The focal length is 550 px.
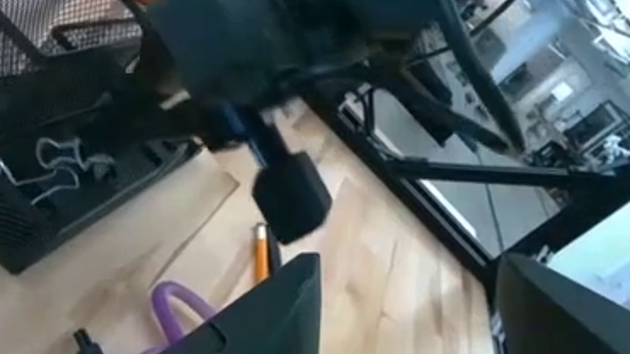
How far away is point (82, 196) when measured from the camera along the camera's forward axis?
0.326 metres

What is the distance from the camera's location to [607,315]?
73mm

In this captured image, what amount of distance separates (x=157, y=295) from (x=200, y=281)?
38mm

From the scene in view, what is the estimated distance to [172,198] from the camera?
0.385m

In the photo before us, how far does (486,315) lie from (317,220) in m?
0.469

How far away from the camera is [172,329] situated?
308 mm

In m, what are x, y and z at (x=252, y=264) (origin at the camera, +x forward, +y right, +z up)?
(0.402, -0.044, -0.063)

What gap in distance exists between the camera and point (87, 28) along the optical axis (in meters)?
0.394

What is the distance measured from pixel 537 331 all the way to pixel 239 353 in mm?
47

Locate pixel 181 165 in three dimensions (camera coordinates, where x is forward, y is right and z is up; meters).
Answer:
(0.415, -0.097, 0.008)

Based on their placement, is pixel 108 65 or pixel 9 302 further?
pixel 108 65

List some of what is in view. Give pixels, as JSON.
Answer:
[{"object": "loose wire clip", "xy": [48, 164]}]

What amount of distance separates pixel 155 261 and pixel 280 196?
11.9 cm

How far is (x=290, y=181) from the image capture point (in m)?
0.257

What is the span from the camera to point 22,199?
0.972 ft

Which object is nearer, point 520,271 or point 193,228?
point 520,271

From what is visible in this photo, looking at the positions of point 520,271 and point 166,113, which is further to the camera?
point 166,113

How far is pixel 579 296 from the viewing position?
0.264 feet
